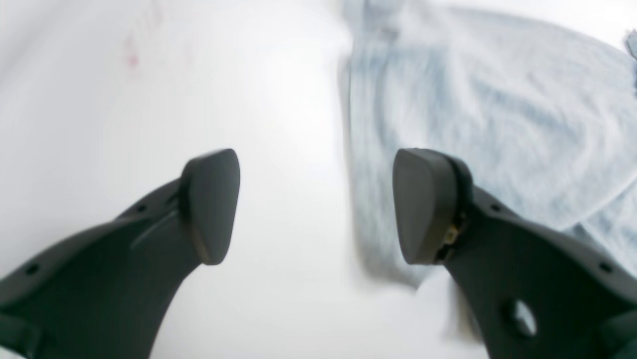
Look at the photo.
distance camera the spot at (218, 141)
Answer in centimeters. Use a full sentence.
From where the picture was taken, the spot at (218, 141) is about 25.2cm away.
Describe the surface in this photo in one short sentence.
It is a plain, smooth white surface with a faint reddish mark near the top left.
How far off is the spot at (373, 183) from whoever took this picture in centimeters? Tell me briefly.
The depth of the spot at (373, 183) is 23.1cm.
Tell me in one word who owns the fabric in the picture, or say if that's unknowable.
Unknown
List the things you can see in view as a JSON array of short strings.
["blue-grey fabric", "two dark gripper fingers", "white surface"]
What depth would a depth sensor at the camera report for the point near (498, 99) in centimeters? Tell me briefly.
The depth at the point near (498, 99) is 26.5cm.
